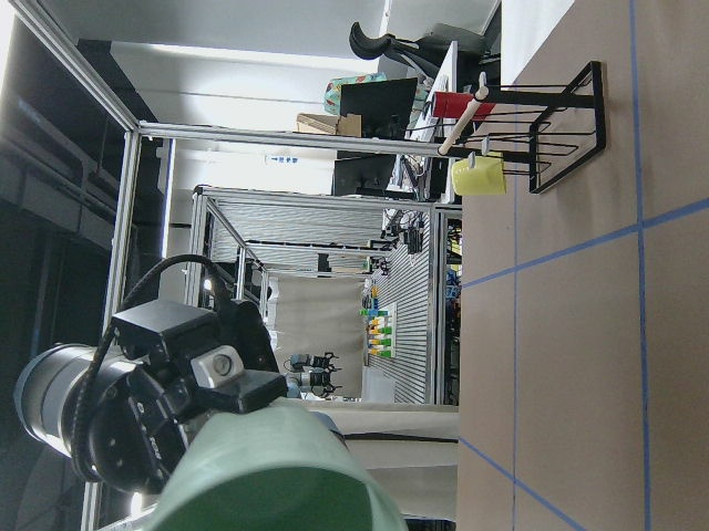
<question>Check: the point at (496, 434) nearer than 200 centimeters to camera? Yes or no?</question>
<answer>yes</answer>
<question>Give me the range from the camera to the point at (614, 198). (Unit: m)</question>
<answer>0.672 meters</answer>
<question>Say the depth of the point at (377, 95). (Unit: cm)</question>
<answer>216.4 centimeters</answer>
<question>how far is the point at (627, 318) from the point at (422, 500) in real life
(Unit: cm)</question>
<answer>147.0 centimeters</answer>
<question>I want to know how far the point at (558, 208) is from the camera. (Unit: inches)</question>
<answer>32.9 inches</answer>
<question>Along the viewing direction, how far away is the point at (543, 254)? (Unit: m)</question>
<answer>0.884 meters</answer>
